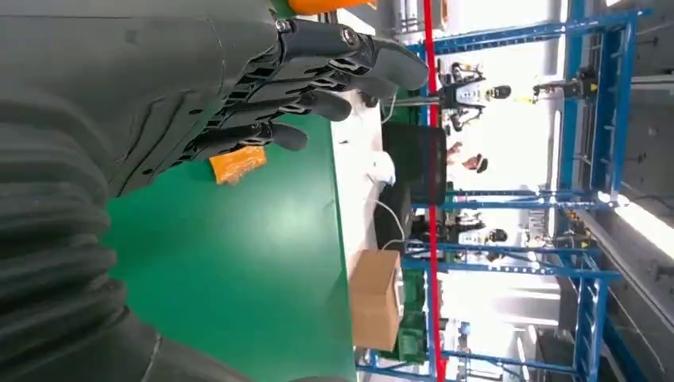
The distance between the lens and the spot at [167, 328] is 0.38 meters.
